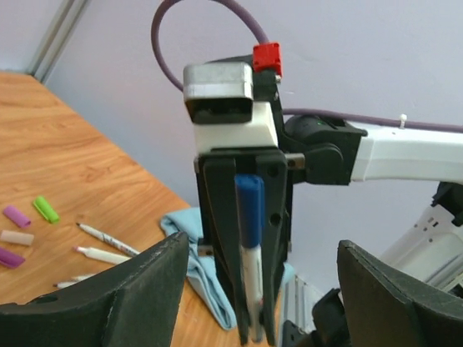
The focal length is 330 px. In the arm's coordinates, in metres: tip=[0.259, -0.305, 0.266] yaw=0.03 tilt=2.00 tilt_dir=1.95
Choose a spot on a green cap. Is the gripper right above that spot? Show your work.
Green cap: pixel (42, 204)
Where the gripper would land: below the image
Offset right in the image ≈ -0.185 m
Offset up in the image ≈ 0.261 m
Image right, in the arm's axes = (cos(yaw), sin(yaw)) = (cos(0.03), sin(0.03)) = (1.000, 0.030)
Image up, in the arm's axes = (-sin(yaw), cos(yaw)) = (-0.030, 1.000)
Move = offset right × image right + offset up × image up = -0.185 × (1.000, 0.030) + 0.261 × (-0.030, 1.000) = (-0.193, 0.255) m
Target = tip + move = (0.259, -0.305) + (-0.193, 0.255) = (0.066, -0.050) m
Distance to move = √((-0.193)² + 0.255²) = 0.320 m
Lined up (within 0.02 m)? 0.320 ≥ 0.02, so no
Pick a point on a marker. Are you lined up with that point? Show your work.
Marker: pixel (249, 185)
Where the gripper would land: below the image
Offset right in the image ≈ -0.020 m
Offset up in the image ≈ 0.005 m
Image right, in the arm's axes = (cos(yaw), sin(yaw)) = (cos(0.03), sin(0.03)) = (1.000, 0.030)
Image up, in the arm's axes = (-sin(yaw), cos(yaw)) = (-0.030, 1.000)
Move = offset right × image right + offset up × image up = -0.020 × (1.000, 0.030) + 0.005 × (-0.030, 1.000) = (-0.020, 0.004) m
Target = tip + move = (0.259, -0.305) + (-0.020, 0.004) = (0.239, -0.301) m
Distance to move = √((-0.020)² + 0.004²) = 0.02040 m
Lined up (within 0.02 m)? 0.02040 ≥ 0.02, so no
